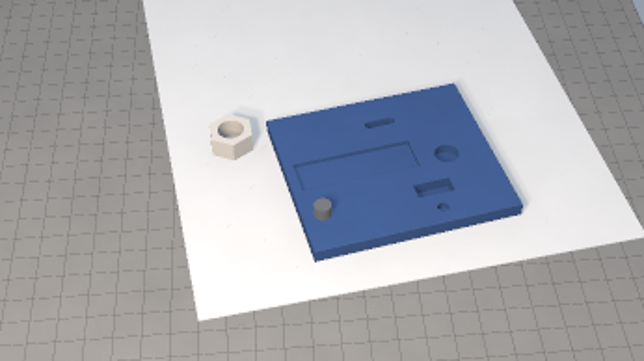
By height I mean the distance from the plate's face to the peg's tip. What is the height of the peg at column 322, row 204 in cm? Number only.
1.0

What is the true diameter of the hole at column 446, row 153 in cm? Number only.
2.0

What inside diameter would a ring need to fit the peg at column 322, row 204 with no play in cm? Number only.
1.3

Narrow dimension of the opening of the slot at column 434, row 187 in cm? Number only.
1.3

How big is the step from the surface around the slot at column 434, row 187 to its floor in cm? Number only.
1.0

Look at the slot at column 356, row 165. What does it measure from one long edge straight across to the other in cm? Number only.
3.0

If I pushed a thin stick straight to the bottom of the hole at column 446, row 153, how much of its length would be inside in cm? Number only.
0.8

